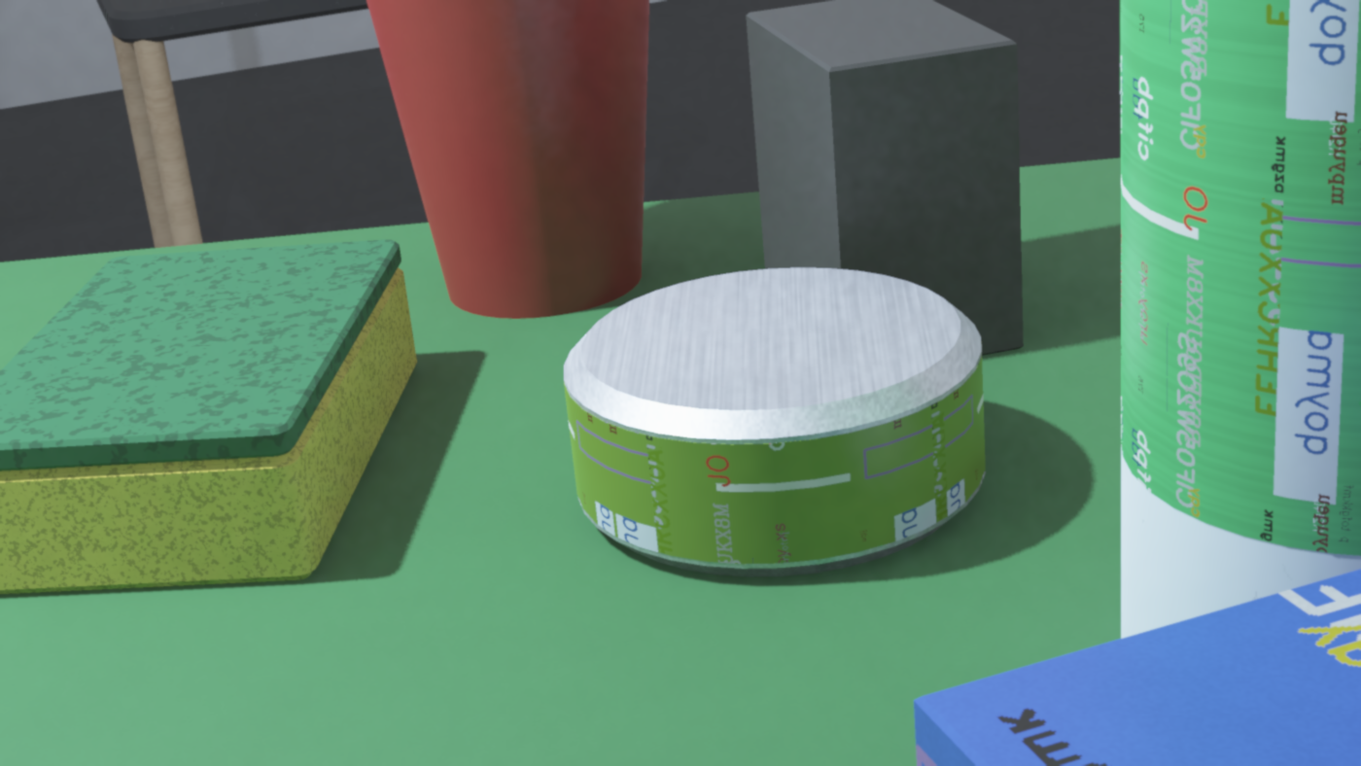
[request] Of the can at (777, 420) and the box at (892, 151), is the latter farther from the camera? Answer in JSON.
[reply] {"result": true}
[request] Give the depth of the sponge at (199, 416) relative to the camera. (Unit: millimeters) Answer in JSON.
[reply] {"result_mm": 386}
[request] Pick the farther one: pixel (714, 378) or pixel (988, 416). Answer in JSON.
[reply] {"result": "pixel (988, 416)"}
